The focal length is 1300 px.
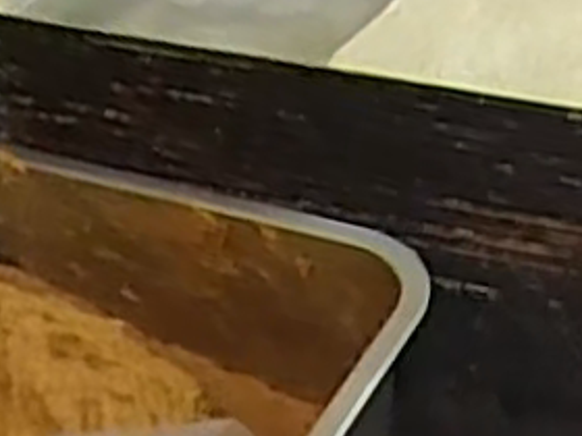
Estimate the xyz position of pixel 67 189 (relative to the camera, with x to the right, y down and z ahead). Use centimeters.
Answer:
(-10.9, -1.5, 68.2)

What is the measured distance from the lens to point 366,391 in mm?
548

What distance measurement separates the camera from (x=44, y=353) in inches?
23.52

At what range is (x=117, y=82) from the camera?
0.692m

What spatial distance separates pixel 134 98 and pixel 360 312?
0.561ft

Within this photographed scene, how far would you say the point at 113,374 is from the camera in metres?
0.598

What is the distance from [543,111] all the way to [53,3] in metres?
0.312

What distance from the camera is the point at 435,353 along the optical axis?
0.723 meters

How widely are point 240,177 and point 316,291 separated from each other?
9.1cm

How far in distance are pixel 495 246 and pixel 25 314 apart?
0.224 meters

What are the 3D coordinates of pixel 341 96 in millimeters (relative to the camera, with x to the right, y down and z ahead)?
(25, -59, 639)

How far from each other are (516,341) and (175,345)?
178mm

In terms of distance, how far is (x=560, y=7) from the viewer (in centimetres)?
73.7

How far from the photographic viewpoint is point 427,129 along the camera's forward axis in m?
0.629

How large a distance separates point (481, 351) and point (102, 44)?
0.254 m

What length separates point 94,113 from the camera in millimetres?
710

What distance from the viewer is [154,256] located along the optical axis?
26.65 inches

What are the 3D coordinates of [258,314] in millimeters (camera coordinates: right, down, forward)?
(-15, 48, 666)
